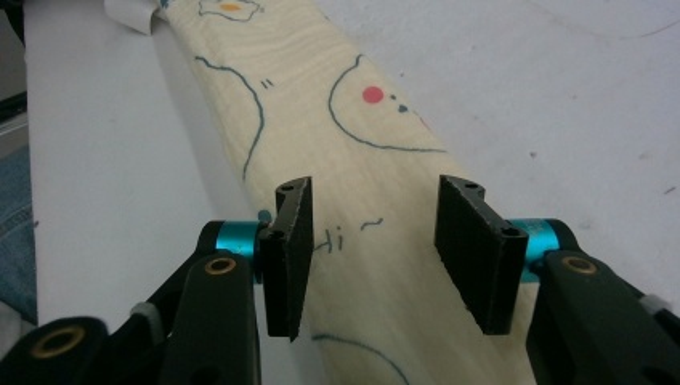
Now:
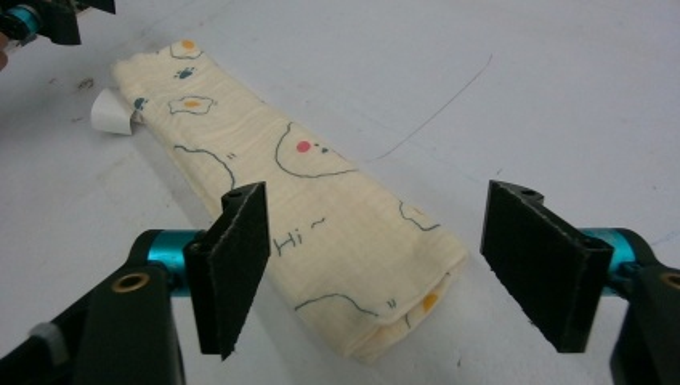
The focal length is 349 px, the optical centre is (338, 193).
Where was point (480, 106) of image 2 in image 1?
out of view
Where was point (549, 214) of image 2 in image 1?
on the gripper
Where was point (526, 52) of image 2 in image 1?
out of view
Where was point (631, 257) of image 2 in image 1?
on the gripper
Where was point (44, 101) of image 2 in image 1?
out of view
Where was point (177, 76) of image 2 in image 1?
out of view
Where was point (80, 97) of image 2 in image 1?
out of view
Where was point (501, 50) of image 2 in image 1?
out of view
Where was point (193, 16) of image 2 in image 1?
out of view
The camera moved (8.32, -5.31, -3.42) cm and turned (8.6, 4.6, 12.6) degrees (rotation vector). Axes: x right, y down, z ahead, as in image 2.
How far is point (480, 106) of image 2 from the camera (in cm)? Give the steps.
Match in image 1: out of view, so can't triangulate
Estimated depth ≈ 21.3 cm
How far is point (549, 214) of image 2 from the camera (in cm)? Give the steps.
Match in image 1: it moves with the camera, so can't triangulate
Estimated depth ≈ 8.0 cm
